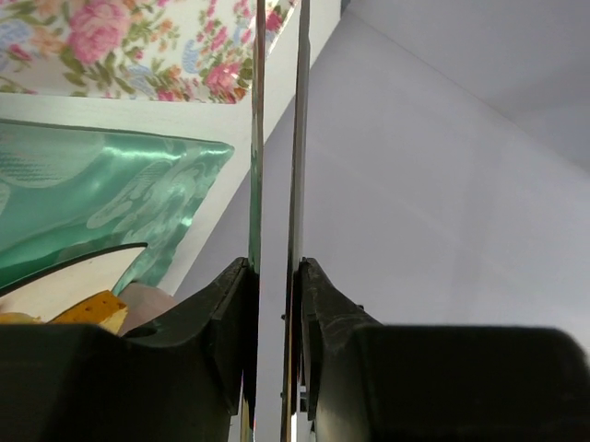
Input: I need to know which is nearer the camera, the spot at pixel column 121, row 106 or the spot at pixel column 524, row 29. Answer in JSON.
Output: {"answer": "spot at pixel column 121, row 106"}
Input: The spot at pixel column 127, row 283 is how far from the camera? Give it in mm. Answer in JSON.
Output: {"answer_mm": 421}
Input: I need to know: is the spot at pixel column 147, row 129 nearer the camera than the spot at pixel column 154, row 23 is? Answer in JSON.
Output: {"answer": false}
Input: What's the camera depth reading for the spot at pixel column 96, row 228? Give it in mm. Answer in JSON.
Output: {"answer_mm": 266}
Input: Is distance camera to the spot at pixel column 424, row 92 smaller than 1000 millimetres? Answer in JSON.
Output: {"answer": true}
